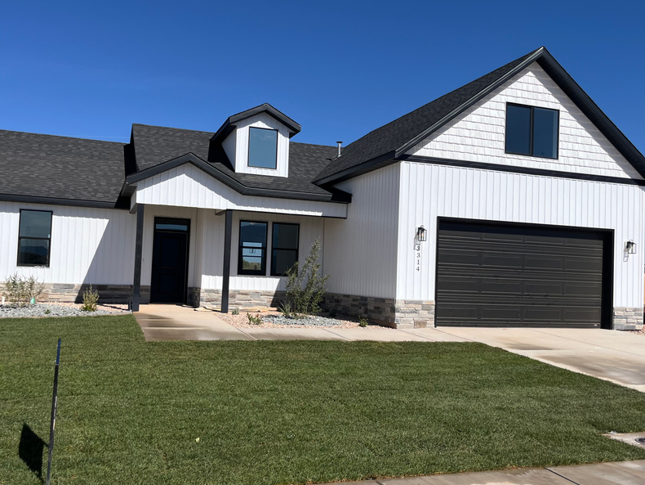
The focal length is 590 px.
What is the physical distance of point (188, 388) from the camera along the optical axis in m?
7.06

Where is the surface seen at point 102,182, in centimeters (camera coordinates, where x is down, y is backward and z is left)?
(-191, -1874, 705)

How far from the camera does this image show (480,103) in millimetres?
15149

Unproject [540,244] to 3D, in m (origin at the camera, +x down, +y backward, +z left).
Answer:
(0.05, -15.73, -5.81)

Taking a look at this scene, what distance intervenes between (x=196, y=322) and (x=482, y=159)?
8.24 metres

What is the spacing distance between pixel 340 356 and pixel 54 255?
447 inches

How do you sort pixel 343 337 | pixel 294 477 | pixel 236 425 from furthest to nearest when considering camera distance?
pixel 343 337 → pixel 236 425 → pixel 294 477

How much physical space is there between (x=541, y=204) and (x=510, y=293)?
2464mm

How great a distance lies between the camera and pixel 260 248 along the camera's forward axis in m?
18.2

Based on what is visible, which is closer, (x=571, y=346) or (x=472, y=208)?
(x=571, y=346)

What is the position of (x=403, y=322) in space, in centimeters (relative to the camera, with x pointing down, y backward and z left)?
(196, -1439, -199)

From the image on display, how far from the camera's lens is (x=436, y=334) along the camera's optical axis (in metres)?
13.5

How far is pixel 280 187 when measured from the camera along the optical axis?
17126mm

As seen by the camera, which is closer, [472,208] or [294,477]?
[294,477]

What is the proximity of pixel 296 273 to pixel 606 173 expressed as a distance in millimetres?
8933

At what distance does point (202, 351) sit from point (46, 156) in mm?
13113

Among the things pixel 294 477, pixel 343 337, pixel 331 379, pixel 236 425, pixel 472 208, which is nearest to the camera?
pixel 294 477

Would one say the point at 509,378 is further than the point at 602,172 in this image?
No

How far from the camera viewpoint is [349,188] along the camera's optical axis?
58.5 ft

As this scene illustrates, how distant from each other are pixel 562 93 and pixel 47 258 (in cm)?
1536

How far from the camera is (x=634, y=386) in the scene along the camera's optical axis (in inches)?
342

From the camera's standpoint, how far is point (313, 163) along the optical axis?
818 inches

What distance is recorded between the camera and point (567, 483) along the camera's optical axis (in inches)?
187
